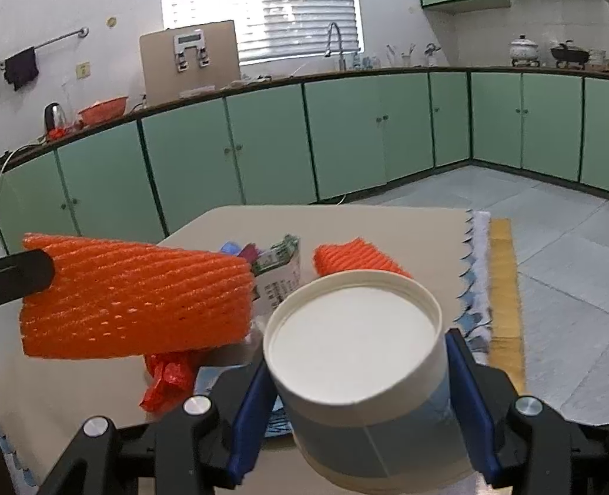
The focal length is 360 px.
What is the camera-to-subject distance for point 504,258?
0.39 metres

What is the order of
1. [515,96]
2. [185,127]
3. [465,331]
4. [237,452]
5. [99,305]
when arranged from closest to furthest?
[237,452], [99,305], [465,331], [185,127], [515,96]

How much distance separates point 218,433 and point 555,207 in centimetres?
205.5

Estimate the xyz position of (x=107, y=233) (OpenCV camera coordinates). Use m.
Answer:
(-0.985, -0.068, 1.592)

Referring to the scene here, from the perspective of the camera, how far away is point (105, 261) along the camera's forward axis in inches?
5.96

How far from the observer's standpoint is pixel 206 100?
1604 millimetres

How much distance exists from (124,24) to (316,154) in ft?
4.84

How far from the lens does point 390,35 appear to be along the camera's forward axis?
2.41 m

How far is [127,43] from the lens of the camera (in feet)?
5.64

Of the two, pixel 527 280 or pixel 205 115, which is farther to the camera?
pixel 205 115

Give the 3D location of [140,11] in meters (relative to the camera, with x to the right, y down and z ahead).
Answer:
(-1.067, -1.400, 1.674)

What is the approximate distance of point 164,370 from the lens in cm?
26.4

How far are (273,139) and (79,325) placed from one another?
1778mm

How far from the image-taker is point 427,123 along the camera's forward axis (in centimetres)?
220.9

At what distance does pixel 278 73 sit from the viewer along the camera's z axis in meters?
2.20

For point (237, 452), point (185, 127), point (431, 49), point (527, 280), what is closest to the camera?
point (237, 452)

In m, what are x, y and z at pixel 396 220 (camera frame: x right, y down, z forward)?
(0.135, -0.041, 0.518)

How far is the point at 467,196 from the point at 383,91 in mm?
807

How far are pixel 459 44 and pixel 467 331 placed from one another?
10.820 feet

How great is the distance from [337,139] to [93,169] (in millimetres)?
1317

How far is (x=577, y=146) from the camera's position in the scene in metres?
1.65

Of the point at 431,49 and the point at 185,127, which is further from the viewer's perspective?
the point at 431,49

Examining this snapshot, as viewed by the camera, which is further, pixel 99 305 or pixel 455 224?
pixel 455 224
